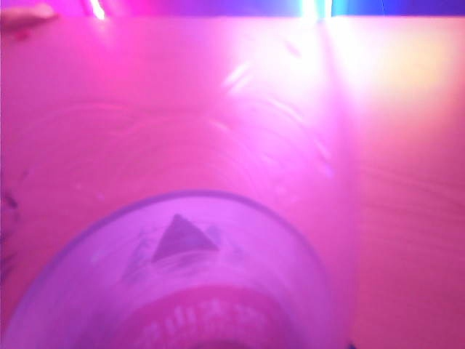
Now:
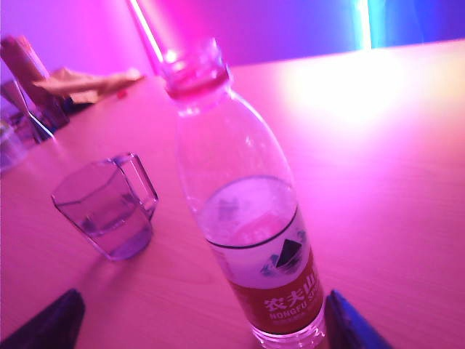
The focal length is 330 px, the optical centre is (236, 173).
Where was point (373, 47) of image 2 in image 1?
[332, 15]
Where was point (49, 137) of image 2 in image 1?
out of view
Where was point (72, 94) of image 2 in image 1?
out of view
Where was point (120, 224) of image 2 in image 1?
out of view
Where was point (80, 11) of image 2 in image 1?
out of view
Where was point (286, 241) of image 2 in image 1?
moved
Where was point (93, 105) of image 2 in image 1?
out of view
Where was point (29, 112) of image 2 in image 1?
out of view
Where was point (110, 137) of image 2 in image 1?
out of view
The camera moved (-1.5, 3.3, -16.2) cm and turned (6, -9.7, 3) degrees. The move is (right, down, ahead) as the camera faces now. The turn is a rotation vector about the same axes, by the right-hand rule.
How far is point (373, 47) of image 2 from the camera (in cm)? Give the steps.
In image 1: (332, 15)
Lens distortion: small
With the camera's turn undone = (332, 15) rotated by (-6, 9.7, -3) degrees = (382, 41)
Parallax in x = 382 - 373 = 9 px, too small to triangulate
Estimated depth ≈ 177.1 cm
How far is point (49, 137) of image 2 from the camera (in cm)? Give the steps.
In image 1: out of view, so can't triangulate
Estimated depth ≈ 91.4 cm
